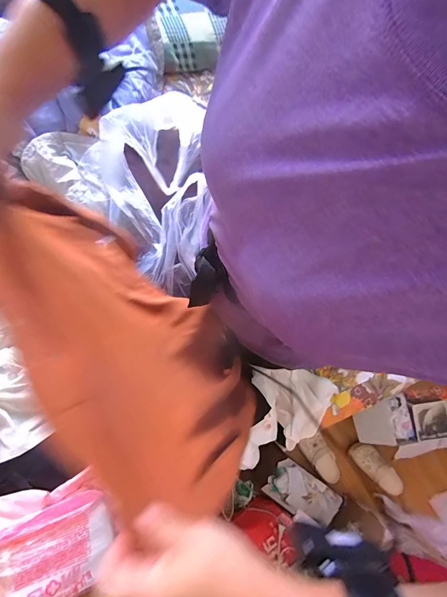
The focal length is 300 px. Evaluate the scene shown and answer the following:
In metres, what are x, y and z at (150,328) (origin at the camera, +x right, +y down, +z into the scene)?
(-0.115, 0.048, 0.454)

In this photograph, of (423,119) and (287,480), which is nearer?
(423,119)

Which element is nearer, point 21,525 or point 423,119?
point 423,119

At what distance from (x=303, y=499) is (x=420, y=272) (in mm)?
1338

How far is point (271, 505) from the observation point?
45.60 inches

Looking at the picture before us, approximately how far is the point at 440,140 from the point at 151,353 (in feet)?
1.233

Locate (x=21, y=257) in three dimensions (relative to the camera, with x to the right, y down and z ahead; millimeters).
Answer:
(-206, -41, 287)

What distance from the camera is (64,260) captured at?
1.191ft

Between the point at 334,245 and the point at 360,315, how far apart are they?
4.7 cm

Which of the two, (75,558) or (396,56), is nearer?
(396,56)

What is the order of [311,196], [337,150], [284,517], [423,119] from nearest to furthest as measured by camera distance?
1. [423,119]
2. [337,150]
3. [311,196]
4. [284,517]

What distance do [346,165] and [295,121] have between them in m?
0.046

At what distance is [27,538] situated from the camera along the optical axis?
49.0cm

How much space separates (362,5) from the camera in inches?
5.97

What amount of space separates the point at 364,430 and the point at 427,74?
1.266 m

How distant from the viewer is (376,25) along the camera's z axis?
147mm

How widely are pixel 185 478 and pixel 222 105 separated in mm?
335

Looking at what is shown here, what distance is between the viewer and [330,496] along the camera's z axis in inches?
46.95

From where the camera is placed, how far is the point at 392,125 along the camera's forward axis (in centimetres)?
15.1

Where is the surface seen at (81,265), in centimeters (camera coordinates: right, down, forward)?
(-19.6, -4.4, 39.3)

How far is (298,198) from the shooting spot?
20.4 cm

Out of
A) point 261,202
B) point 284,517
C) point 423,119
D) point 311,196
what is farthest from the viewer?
point 284,517

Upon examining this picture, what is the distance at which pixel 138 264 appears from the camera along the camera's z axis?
0.628m
